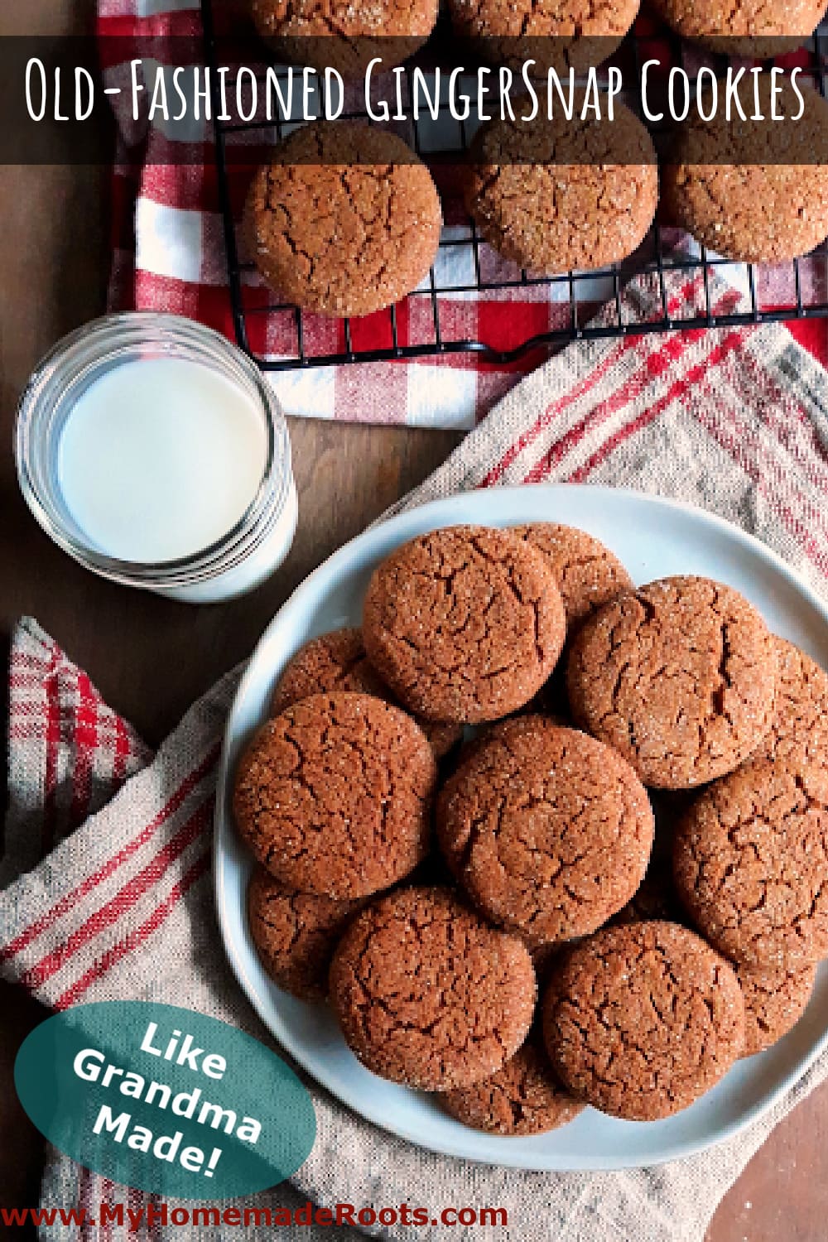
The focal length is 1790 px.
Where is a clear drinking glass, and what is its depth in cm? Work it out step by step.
Pixel: (55, 409)
Opposite edges: (57, 344), (266, 578)
Apparent size = sqrt((266 - 57)^2 + (578 - 344)^2) = 314 px
True size ≈ 8.9 cm
Depth = focal length * true size / apparent size = 1790 * 8.9 / 314 = 50.7 cm
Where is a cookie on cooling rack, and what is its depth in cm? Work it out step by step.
Pixel: (344, 220)
Opposite edges: (270, 161), (421, 280)
Apparent size = sqrt((421 - 270)^2 + (280 - 161)^2) = 192 px
True size ≈ 5.7 cm
Depth = focal length * true size / apparent size = 1790 * 5.7 / 192 = 53.1 cm
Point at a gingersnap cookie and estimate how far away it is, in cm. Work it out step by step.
Pixel: (546, 831)
Opposite edges: (484, 742), (606, 921)
Apparent size = sqrt((606 - 484)^2 + (921 - 742)^2) = 217 px
True size ≈ 5.9 cm
Depth = focal length * true size / apparent size = 1790 * 5.9 / 217 = 48.7 cm
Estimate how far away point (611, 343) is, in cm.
56.3
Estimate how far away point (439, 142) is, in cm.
56.1
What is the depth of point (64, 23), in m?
0.572
